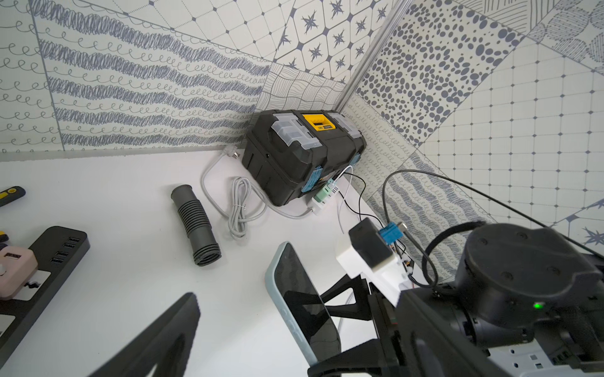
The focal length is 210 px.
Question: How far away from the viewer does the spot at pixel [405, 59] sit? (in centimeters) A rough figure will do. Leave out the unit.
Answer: 73

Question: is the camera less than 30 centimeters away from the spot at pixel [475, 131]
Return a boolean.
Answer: false

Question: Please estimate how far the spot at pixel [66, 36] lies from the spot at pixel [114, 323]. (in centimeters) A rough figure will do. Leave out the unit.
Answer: 42

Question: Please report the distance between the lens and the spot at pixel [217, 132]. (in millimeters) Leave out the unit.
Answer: 638

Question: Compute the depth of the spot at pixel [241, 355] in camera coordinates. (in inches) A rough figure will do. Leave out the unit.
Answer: 14

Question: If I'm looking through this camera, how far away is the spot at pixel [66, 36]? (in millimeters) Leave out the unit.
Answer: 334

